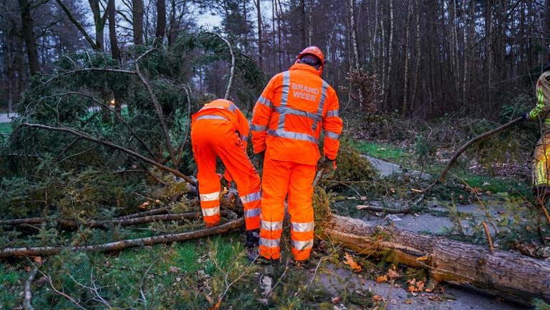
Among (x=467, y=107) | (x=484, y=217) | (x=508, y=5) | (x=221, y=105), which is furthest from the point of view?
(x=467, y=107)

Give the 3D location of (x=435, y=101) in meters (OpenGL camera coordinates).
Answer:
(7.09, 2.35, -16.38)

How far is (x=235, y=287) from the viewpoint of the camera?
8.99 ft

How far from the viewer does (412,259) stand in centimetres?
319

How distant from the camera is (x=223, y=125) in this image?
12.6 ft

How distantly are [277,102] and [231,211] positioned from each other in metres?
1.65

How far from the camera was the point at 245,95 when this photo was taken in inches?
245

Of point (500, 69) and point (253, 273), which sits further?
point (500, 69)

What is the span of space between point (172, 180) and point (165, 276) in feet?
7.71

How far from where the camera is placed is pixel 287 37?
81.8ft

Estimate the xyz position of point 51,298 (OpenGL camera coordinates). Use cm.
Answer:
(-162, -104, -270)

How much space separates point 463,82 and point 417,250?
533 inches

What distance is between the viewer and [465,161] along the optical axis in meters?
5.45

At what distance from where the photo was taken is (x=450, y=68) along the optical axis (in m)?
17.2

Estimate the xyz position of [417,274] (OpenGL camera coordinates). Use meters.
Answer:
(1.20, -1.01, -3.14)

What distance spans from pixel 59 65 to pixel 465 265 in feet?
20.3

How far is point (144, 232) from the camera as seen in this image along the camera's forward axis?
4.26m

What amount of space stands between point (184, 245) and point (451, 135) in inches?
292

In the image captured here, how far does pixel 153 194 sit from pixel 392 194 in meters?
3.55

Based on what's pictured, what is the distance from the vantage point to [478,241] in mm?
3381

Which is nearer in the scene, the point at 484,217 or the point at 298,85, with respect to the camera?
the point at 298,85

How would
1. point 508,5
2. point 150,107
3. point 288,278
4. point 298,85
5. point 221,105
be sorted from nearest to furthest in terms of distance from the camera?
point 288,278 → point 298,85 → point 221,105 → point 150,107 → point 508,5

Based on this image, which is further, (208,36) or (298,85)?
(208,36)
